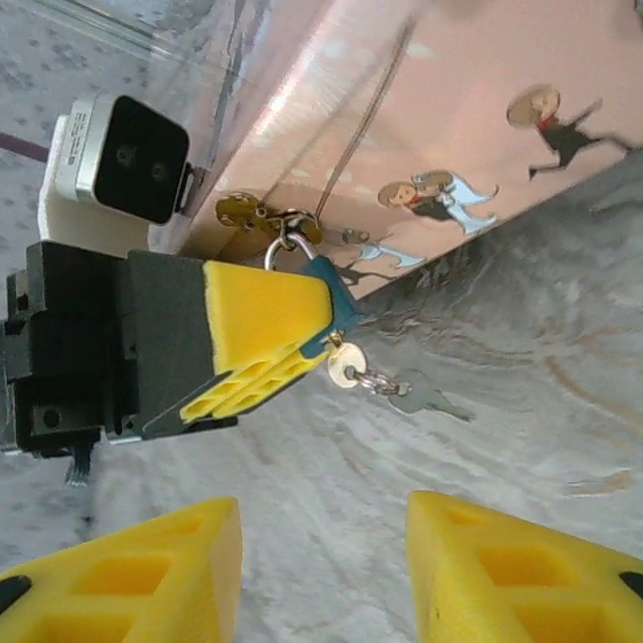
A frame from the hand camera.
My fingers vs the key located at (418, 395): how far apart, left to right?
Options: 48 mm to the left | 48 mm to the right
48 mm to the right
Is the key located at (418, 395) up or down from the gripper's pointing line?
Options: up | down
down
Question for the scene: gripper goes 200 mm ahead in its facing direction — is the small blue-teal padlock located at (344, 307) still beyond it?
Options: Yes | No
No
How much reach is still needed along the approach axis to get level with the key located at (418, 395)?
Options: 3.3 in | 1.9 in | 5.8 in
5.8 in
